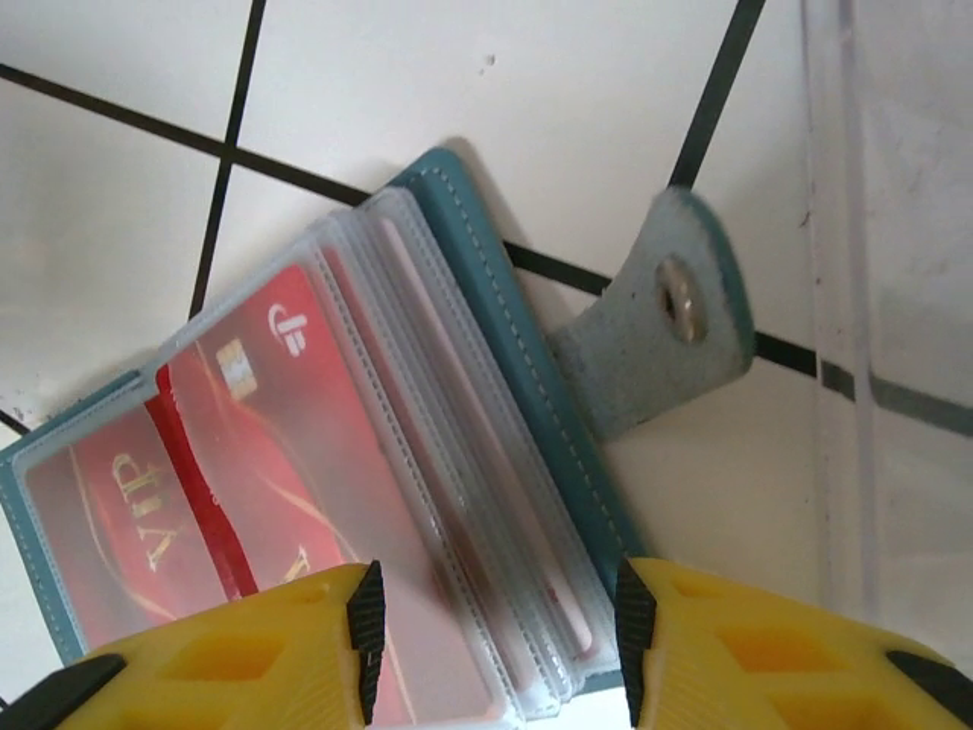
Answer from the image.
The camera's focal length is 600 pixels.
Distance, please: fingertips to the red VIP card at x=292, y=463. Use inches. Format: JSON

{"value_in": 1.9}

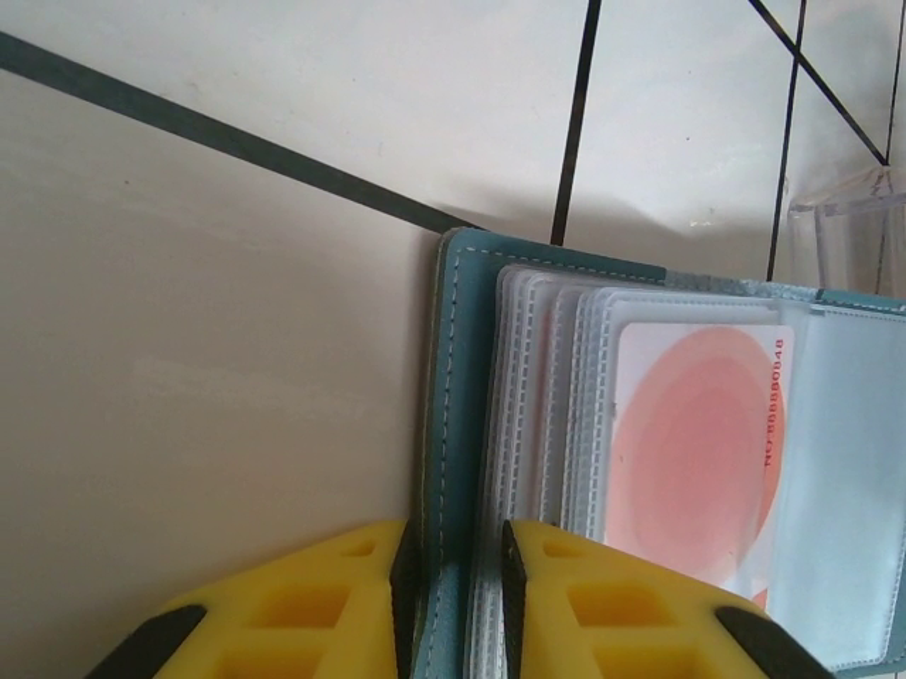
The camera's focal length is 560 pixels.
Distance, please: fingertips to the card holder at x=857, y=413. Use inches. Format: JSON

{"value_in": 4.2}

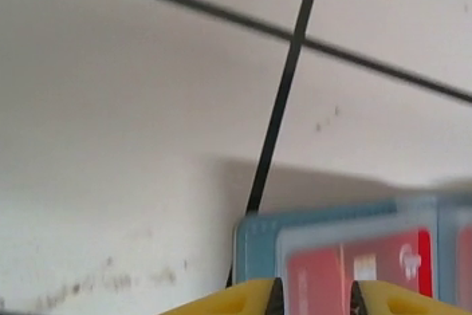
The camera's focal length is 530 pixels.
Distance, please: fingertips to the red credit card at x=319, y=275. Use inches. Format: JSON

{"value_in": 2.5}

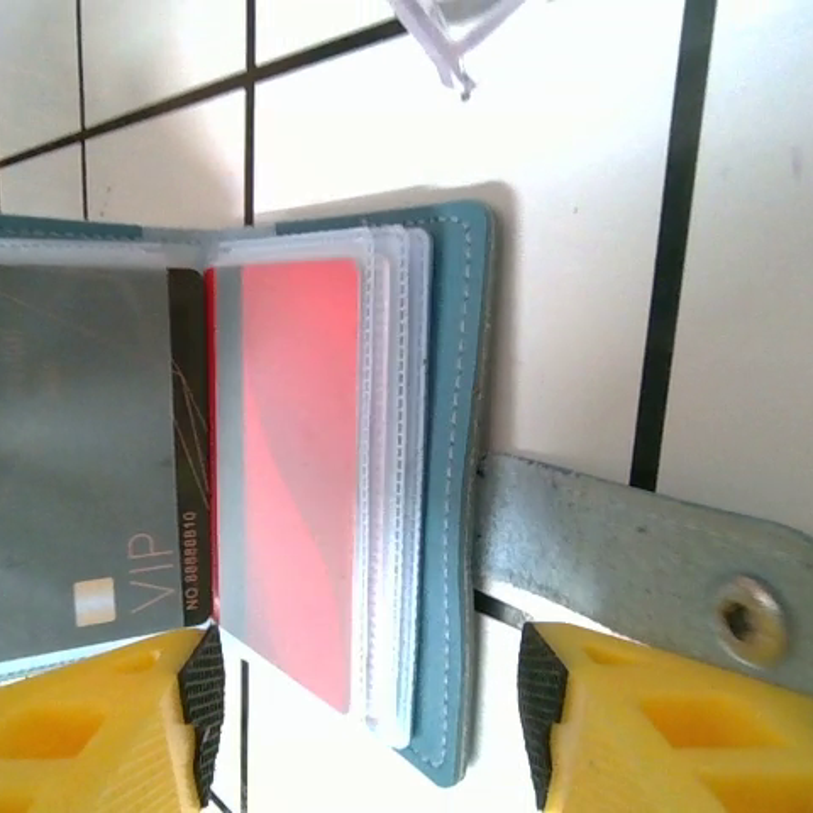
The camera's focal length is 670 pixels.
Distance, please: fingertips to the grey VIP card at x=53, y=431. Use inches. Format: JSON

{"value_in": 3.6}

